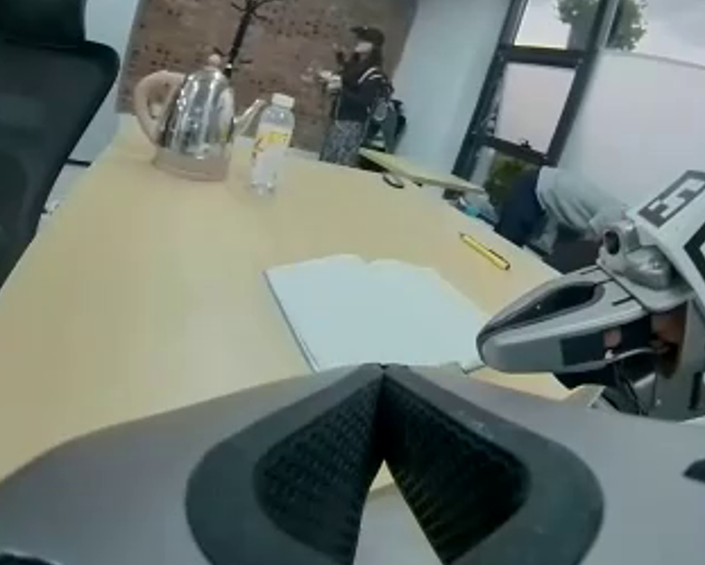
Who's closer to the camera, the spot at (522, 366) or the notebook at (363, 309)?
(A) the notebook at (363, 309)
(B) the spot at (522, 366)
(B)

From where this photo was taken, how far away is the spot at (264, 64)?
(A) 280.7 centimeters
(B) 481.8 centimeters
(A)

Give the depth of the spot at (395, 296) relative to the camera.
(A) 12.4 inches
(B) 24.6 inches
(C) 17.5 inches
(C)

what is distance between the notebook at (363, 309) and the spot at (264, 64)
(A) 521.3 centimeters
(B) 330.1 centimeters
(B)

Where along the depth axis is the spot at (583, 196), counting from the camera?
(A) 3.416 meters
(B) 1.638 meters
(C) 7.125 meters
(B)

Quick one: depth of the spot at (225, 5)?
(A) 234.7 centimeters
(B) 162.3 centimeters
(A)

